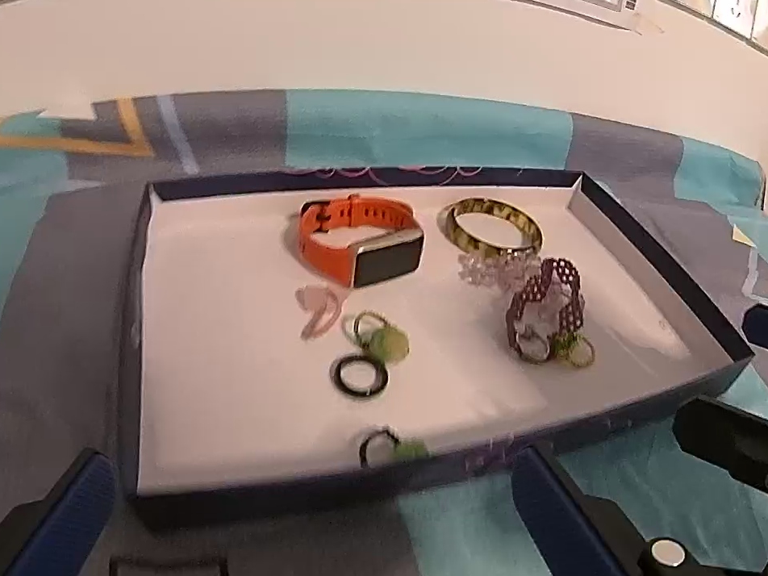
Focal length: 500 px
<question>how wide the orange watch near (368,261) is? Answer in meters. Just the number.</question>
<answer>0.062</answer>
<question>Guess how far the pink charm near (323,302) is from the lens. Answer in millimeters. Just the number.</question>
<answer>234</answer>
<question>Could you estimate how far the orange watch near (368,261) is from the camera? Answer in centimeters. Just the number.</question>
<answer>23.5</answer>
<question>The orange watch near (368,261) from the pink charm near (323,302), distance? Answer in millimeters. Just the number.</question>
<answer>29</answer>
